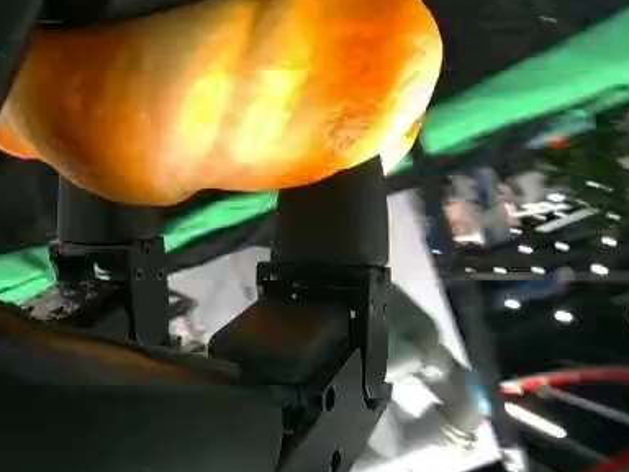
how far away is the spot at (x=569, y=267) from the camera in this shot
Use a full sentence. Answer: The photo places the spot at (x=569, y=267) at a depth of 16.9 feet.
how far away is the spot at (x=529, y=138) from the camera in this shot
Use a full sentence. Answer: The photo places the spot at (x=529, y=138) at a depth of 4.3 feet.
how far away is the spot at (x=513, y=282) from the camera in this shot
Use a full sentence. Answer: The photo places the spot at (x=513, y=282) at a depth of 17.4 feet.
how far away is the spot at (x=508, y=22) from the camera in this shot
Use a full sentence. Answer: The photo places the spot at (x=508, y=22) at a depth of 2.3 feet.
how far away is the spot at (x=567, y=451) from the camera in this shot
Use a full sentence. Answer: The photo places the spot at (x=567, y=451) at a depth of 13.9 feet.
